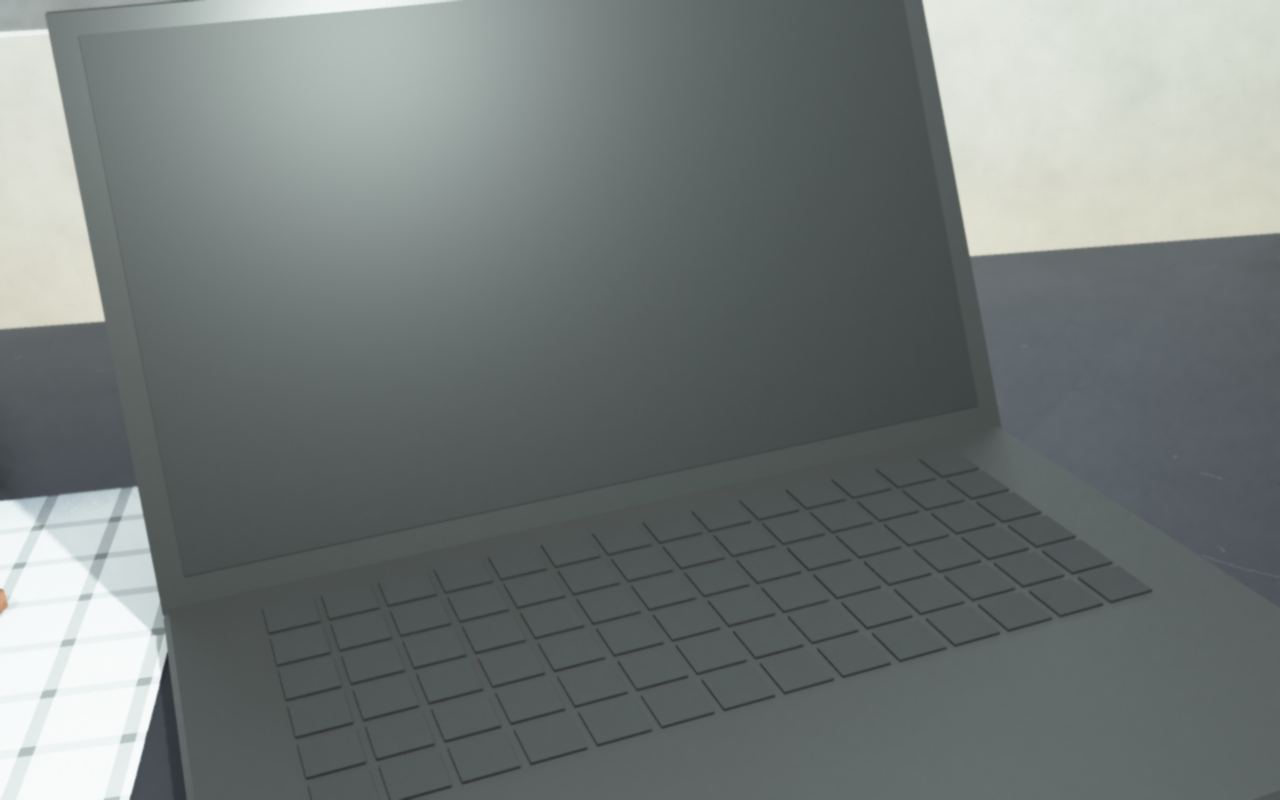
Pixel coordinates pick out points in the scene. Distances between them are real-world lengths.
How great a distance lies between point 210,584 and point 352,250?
0.400 ft

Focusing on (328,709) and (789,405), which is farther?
(789,405)

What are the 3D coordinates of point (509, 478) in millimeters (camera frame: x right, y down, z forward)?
(-46, 28, 484)

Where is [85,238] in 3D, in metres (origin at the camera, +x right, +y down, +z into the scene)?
(-0.336, -0.098, 0.827)

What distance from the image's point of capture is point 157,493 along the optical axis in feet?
1.468

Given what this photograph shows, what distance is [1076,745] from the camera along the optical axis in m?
0.366

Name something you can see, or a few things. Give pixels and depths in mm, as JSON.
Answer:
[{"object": "laptop", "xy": [608, 421], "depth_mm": 497}]

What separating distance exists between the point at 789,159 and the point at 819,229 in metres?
0.029

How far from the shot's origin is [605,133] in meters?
0.501

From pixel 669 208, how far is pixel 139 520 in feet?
0.780

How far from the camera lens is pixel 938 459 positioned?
20.52 inches

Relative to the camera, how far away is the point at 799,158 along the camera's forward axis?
0.526 metres

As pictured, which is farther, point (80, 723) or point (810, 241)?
point (810, 241)

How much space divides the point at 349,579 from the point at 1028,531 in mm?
232

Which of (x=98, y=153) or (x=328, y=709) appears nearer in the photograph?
(x=328, y=709)

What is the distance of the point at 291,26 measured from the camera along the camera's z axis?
46.7cm

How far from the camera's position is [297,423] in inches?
18.19

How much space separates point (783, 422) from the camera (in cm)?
51.9
